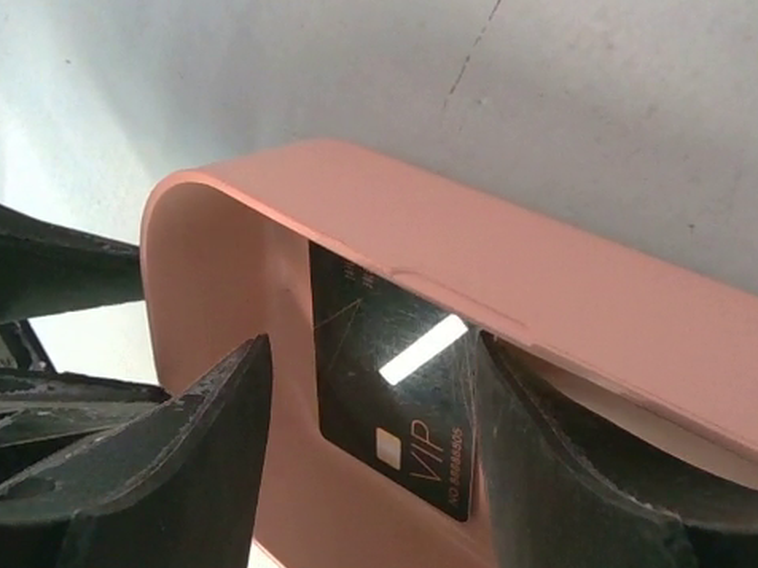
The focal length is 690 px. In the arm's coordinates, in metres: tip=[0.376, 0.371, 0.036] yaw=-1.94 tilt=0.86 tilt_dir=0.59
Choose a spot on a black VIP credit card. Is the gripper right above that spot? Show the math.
Black VIP credit card: pixel (390, 341)
Spot straight below the gripper: (418, 326)
Offset right in the picture ≈ -0.008 m
Offset up in the picture ≈ -0.007 m
Picture right, in the arm's axes = (cos(yaw), sin(yaw)) = (cos(-1.94), sin(-1.94)) = (-0.361, -0.933)
Picture up, in the arm's axes = (-sin(yaw), cos(yaw)) = (0.933, -0.361)
Move = offset right × picture right + offset up × picture up = -0.008 × (-0.361, -0.933) + (-0.007) × (0.933, -0.361) = (-0.004, 0.010) m
Target = tip + move = (0.376, 0.371) + (-0.004, 0.010) = (0.372, 0.381) m
Distance to move = √((-0.004)² + 0.010²) = 0.011 m
Lined up (within 0.02 m)? 0.011 < 0.02, so yes
